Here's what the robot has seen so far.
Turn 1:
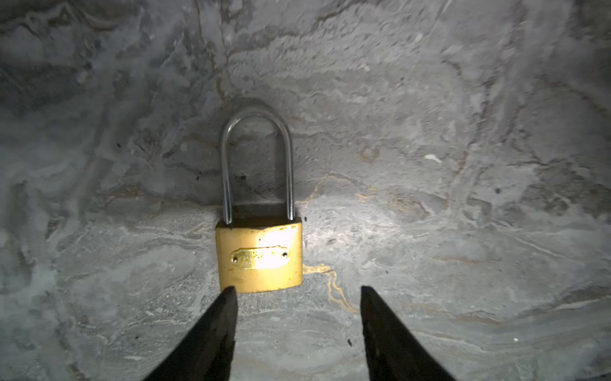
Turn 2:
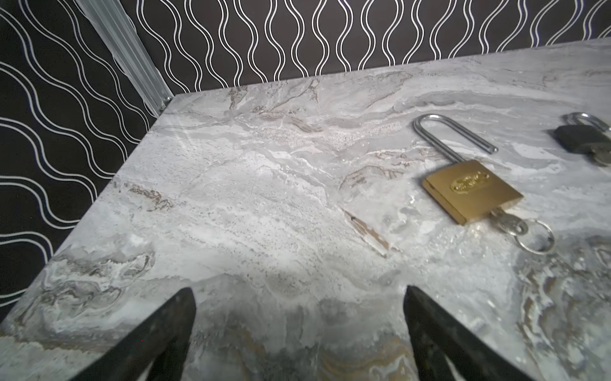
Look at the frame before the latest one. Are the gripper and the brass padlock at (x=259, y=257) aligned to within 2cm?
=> no
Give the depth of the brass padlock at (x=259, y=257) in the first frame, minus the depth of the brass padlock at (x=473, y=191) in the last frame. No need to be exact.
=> -3cm
